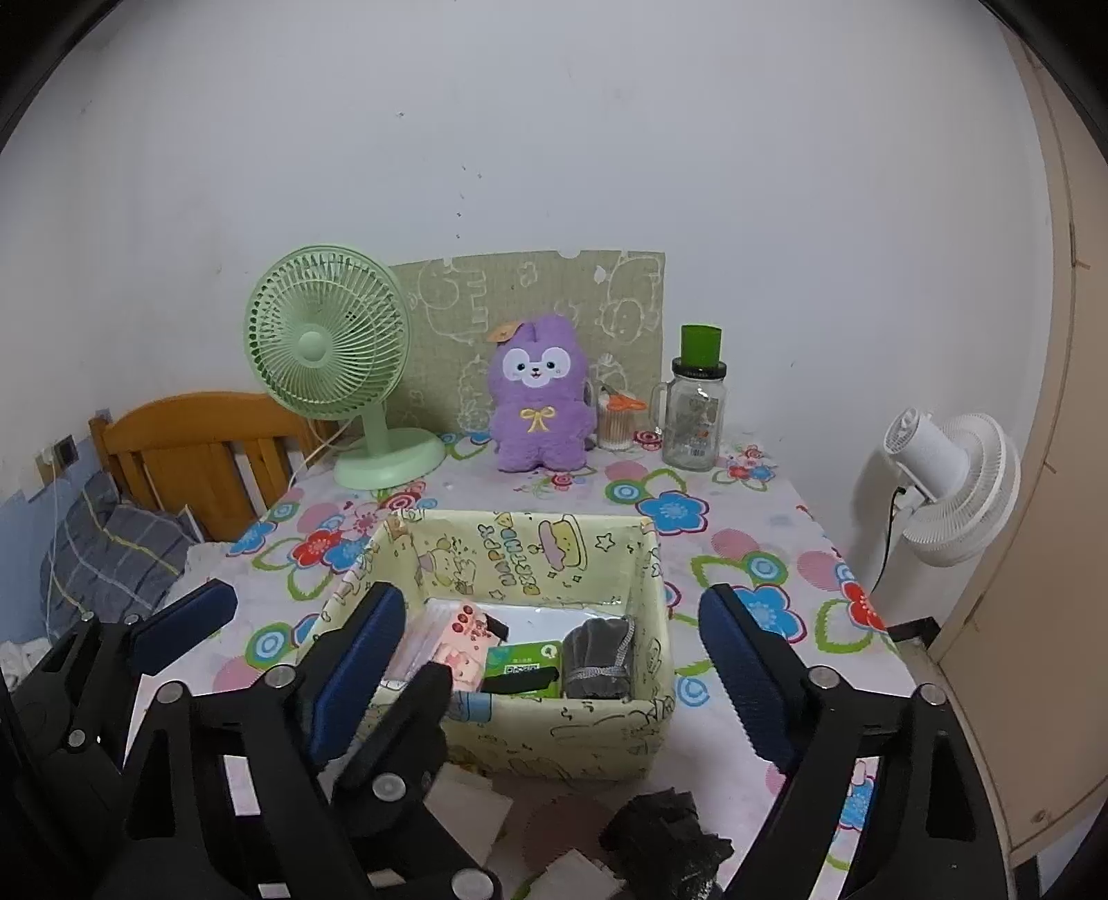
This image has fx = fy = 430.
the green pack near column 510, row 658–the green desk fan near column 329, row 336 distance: 370 millimetres
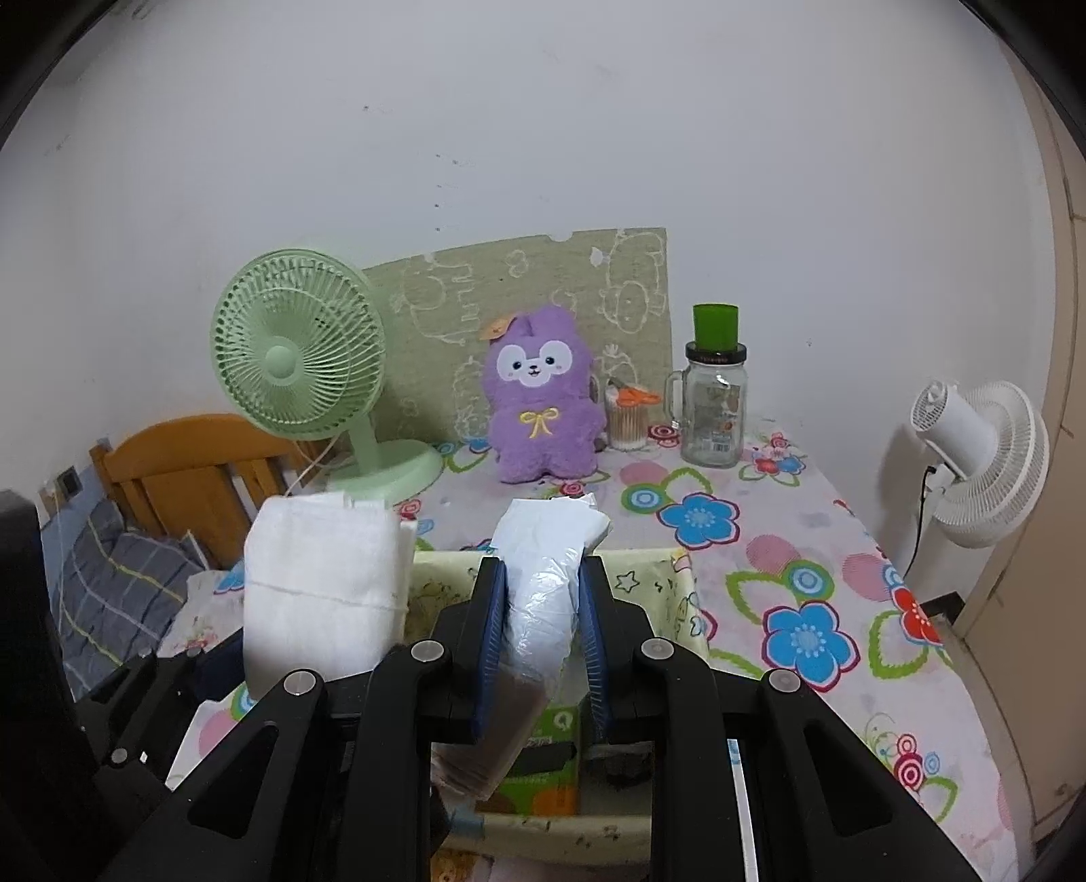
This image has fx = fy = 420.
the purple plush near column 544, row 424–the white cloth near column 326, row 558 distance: 355 millimetres
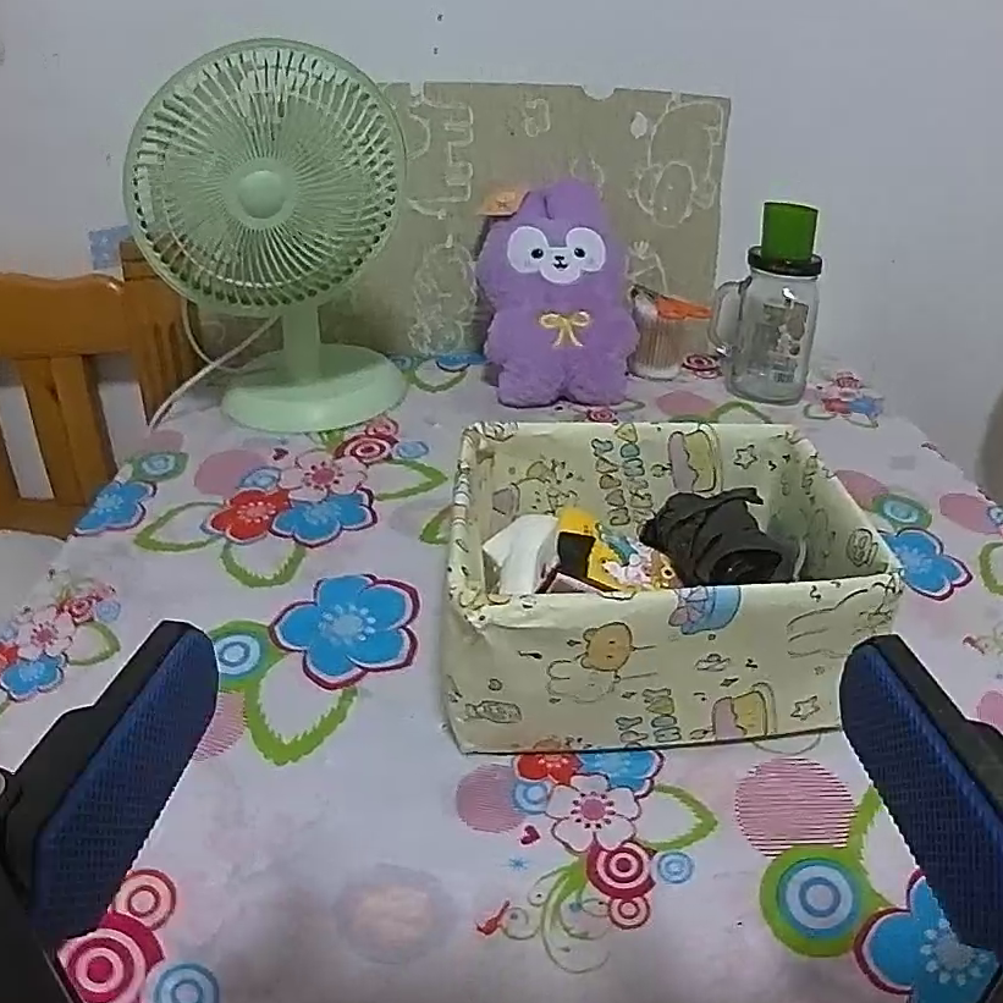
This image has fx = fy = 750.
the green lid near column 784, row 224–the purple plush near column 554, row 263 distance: 213 millimetres
